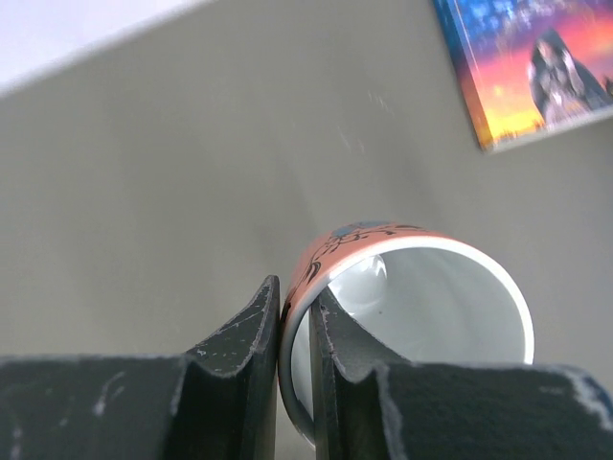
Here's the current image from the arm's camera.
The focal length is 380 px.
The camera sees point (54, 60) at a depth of 36.1 centimetres.
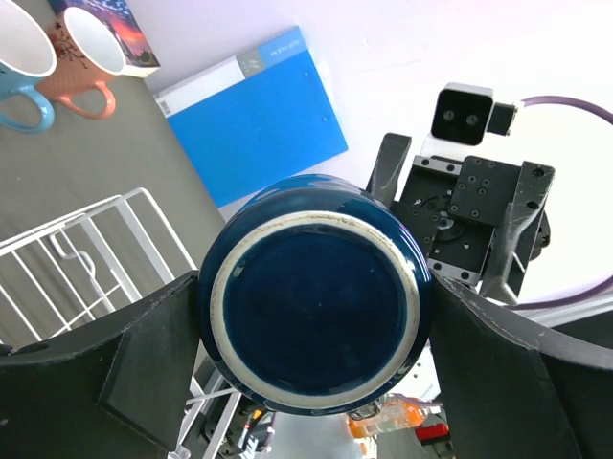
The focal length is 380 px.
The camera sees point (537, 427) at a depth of 6.9 centimetres.
